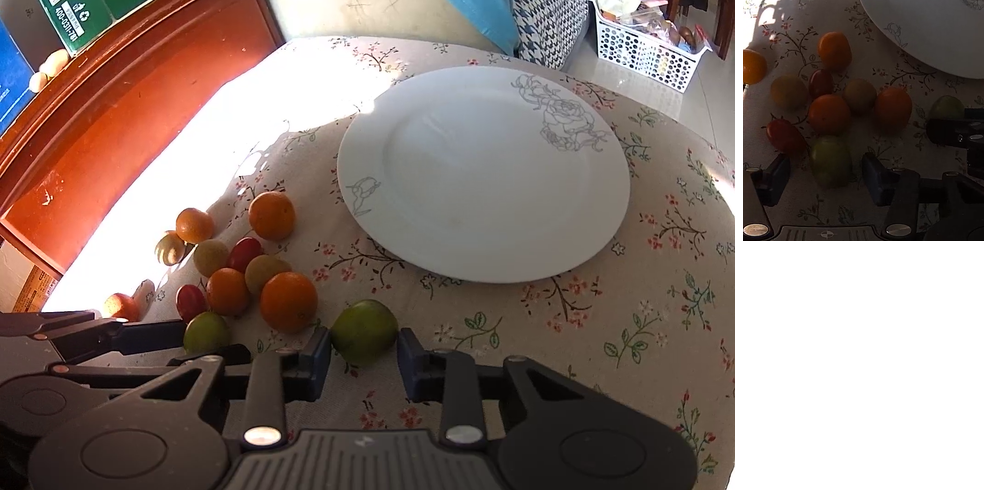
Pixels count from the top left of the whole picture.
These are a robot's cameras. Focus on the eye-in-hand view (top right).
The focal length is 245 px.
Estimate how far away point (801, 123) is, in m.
0.186
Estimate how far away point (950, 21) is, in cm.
24.9
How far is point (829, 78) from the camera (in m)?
0.192
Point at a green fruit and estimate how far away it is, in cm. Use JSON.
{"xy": [831, 159], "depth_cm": 15.1}
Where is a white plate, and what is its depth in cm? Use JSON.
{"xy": [935, 15], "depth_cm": 25.1}
